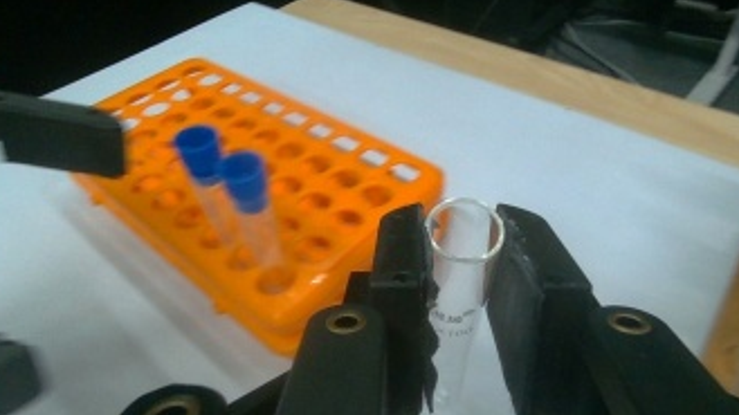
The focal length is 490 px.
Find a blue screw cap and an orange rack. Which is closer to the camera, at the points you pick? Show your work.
Blue screw cap: pixel (243, 164), depth ~ 17.1 cm
Orange rack: pixel (342, 176), depth ~ 27.0 cm
Compare the depths: 17.1 < 27.0
Closer: blue screw cap
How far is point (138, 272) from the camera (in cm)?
28.9
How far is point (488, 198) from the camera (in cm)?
31.7
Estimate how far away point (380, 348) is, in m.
0.065
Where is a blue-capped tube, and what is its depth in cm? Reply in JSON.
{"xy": [198, 137], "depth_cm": 17.8}
